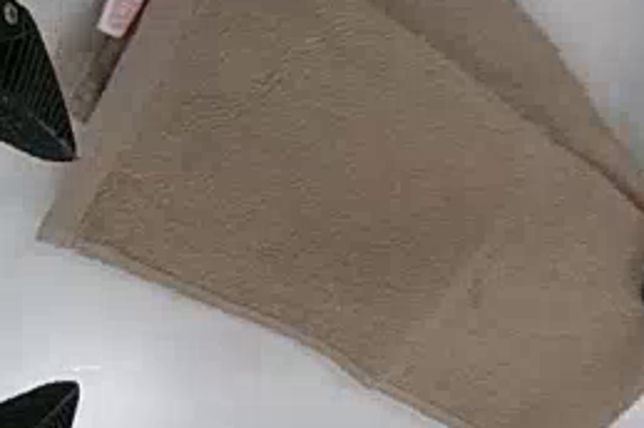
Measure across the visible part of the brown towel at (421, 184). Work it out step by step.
Actual span ≈ 16.6 cm
Opposite edges: (338, 360), (473, 77)
Span in the image = √((473 - 338)² + (360 - 77)²) = 314 px
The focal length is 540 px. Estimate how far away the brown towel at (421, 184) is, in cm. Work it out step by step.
Distance from the camera = focal length · actual span / span in the image = 540 · 16.6 / 314 = 28.5 cm
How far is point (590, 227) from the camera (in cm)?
30.4
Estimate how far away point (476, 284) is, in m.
0.308
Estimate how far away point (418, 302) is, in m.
0.307
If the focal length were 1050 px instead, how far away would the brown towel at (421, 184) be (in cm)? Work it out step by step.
Distance from the camera = focal length · actual span / span in the image = 1050 · 16.6 / 314 = 55.5 cm
